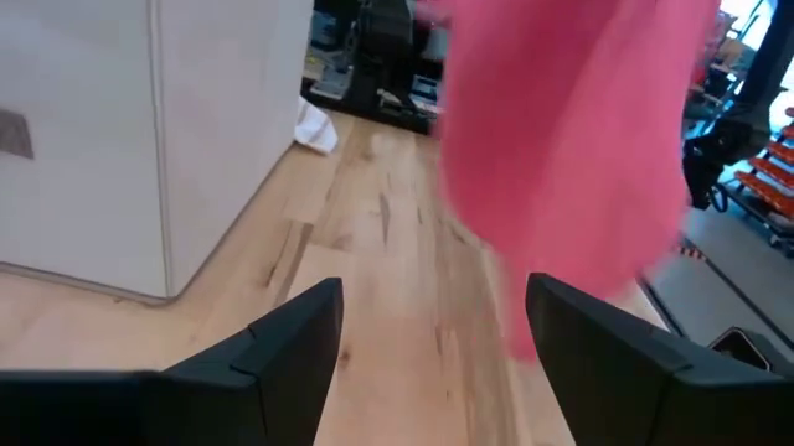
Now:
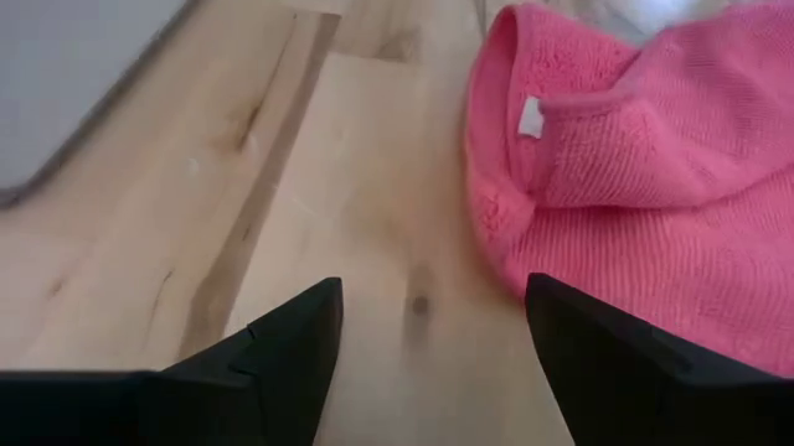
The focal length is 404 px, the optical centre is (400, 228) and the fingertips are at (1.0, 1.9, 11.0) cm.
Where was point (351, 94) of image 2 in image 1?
[318, 265]
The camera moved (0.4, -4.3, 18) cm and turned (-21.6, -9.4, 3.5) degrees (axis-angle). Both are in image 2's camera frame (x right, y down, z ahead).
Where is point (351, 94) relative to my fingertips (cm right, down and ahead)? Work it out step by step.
Same point in image 1: (318, 265)
Lens distortion: small
Corrected for the turn = (318, 265) rotated by (21.6, 9.4, -3.5) degrees = (382, 113)
Disparity in x = 382 - 351 = 31 px
Pixels from centre = 382 - 400 = -18 px
Depth = (focal length * move right - pixels from centre * move ahead) / disparity = (404 * 0.4 - (-18) * 18) / 31 = (161.6 - (-324)) / 31 = 485.6 / 31 = 15.7 cm
Right of the camera = (x - centre x) * depth / focal length = (351 - 400) * 15.7 / 404 = -1.9 cm
Down from the camera = (y - centre y) * depth / focal length = (94 - 228) * 15.7 / 404 = -5.2 cm
Offset = (right, down, depth) - fingertips = (-1.9, -5.2, 15.7) - (1.0, 1.9, 11.0) = (-2.9, -7.1, 4.7) cm
If I closed now, would that point be between the fingertips? no
